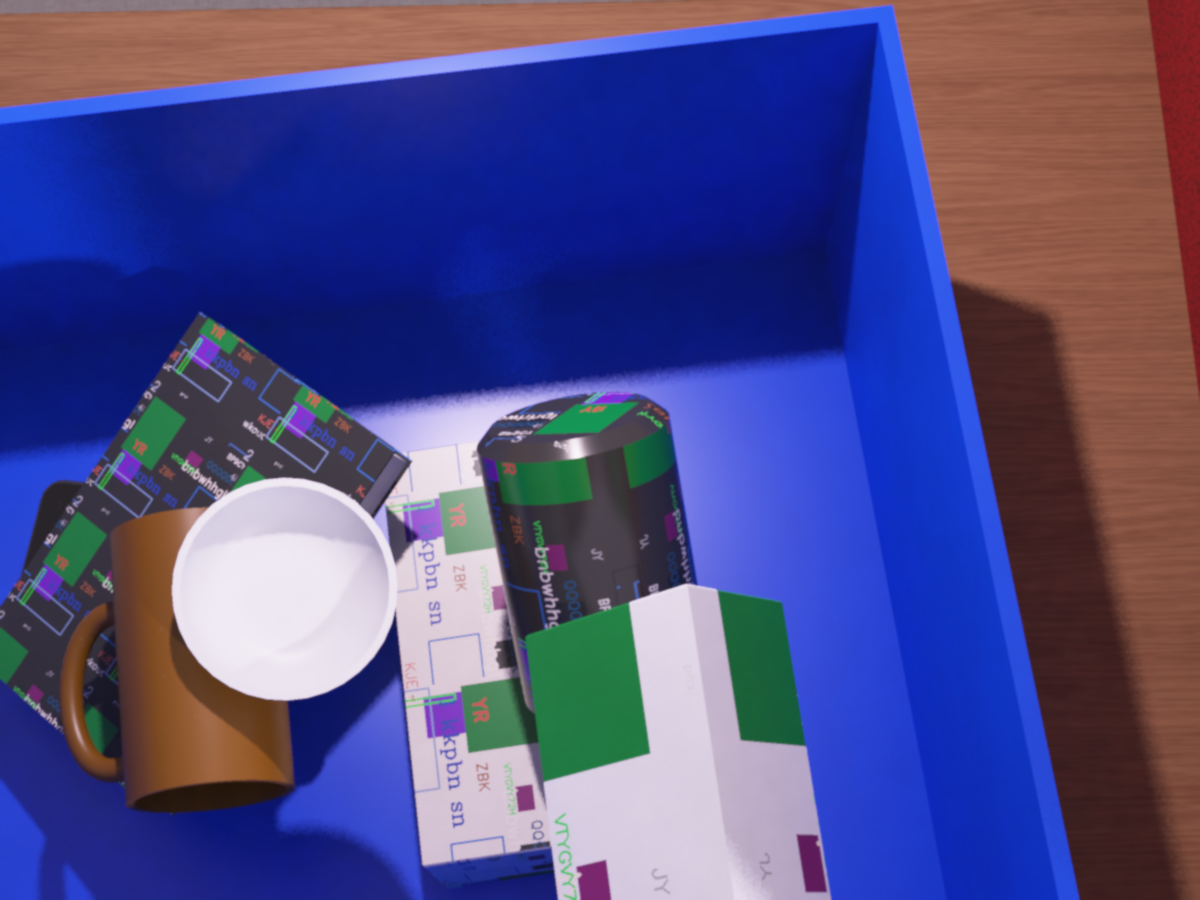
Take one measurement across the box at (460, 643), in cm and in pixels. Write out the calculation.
True size: about 19.5 cm
Edges: (436, 447), (490, 881)
Size in the image = sqrt((490 - 436)^2 + (881 - 447)^2) = 437 px
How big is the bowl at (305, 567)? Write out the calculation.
True size: about 8.7 cm
Edges: (206, 667), (363, 510)
Size in the image = sqrt((363 - 206)^2 + (667 - 510)^2) = 222 px
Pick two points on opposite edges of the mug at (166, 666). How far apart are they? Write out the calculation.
True size: about 12.6 cm
Edges: (144, 516), (189, 812)
Size in the image = sqrt((189 - 144)^2 + (812 - 516)^2) = 299 px
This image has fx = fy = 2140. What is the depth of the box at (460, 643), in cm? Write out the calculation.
Depth = focal length * true size / size in the image = 2140 * 19.5 / 437 = 95.5 cm
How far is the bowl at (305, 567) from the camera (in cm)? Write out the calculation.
Depth = focal length * true size / size in the image = 2140 * 8.7 / 222 = 83.9 cm
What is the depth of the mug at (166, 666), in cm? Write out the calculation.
Depth = focal length * true size / size in the image = 2140 * 12.6 / 299 = 90.2 cm
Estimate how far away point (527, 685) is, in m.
0.878
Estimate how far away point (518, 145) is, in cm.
93.6
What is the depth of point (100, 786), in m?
0.987
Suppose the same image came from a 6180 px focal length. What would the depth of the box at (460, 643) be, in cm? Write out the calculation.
Depth = focal length * true size / size in the image = 6180 * 19.5 / 437 = 275.8 cm
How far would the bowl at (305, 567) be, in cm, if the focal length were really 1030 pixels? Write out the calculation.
Depth = focal length * true size / size in the image = 1030 * 8.7 / 222 = 40.4 cm
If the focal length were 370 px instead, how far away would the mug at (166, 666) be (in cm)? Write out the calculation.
Depth = focal length * true size / size in the image = 370 * 12.6 / 299 = 15.6 cm
